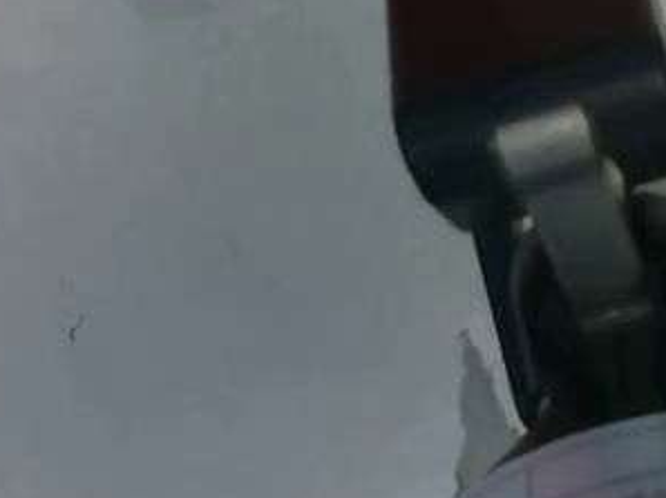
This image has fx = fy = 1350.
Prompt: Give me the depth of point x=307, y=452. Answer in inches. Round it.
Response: 24 inches

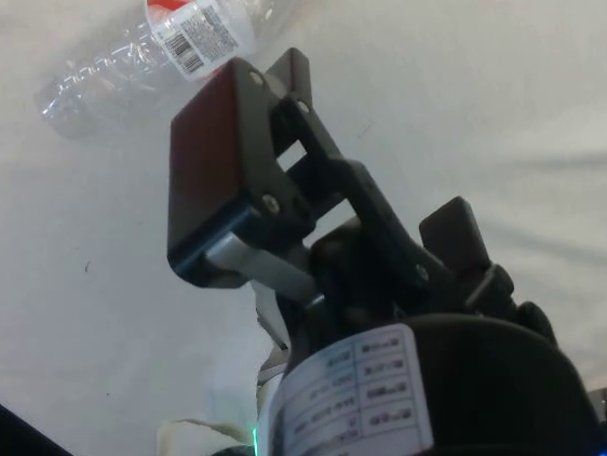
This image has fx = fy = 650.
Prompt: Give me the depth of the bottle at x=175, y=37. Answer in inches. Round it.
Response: 17 inches

